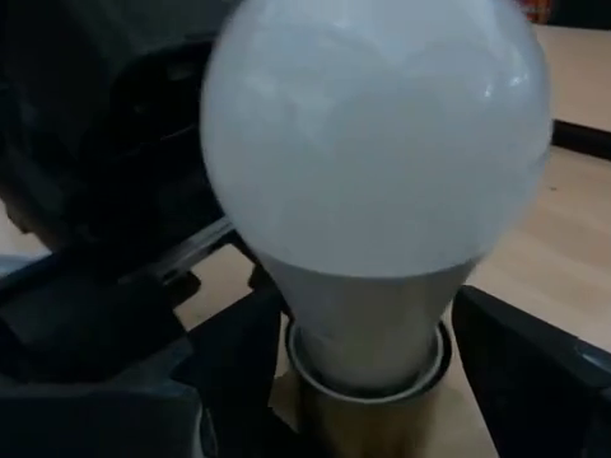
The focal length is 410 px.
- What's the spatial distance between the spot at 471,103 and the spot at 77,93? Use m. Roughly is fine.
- Approximately 0.09 metres.
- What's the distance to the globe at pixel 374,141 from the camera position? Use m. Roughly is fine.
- It's 0.05 metres away.
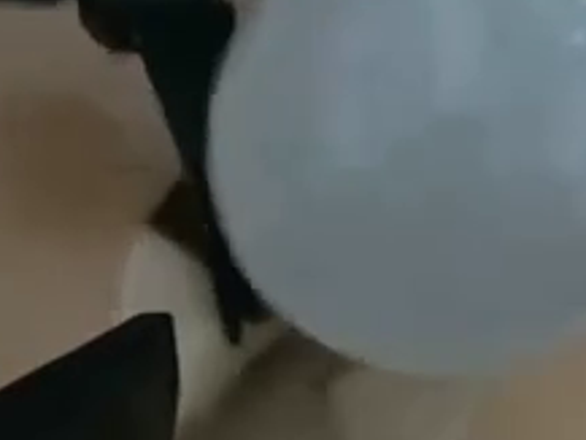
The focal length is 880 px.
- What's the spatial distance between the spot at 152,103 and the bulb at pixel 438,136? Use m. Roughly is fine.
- Approximately 0.16 metres.
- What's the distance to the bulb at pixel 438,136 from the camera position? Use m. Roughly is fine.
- It's 0.10 metres away.
